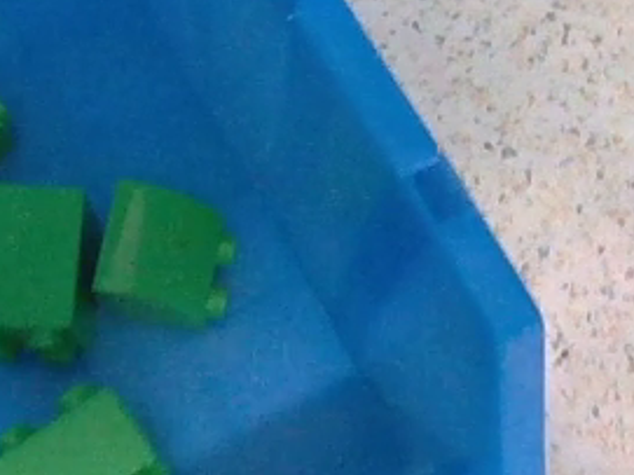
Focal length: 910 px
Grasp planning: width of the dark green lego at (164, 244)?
Roughly 32 millimetres.
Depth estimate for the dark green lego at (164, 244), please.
Estimated at 246 millimetres.
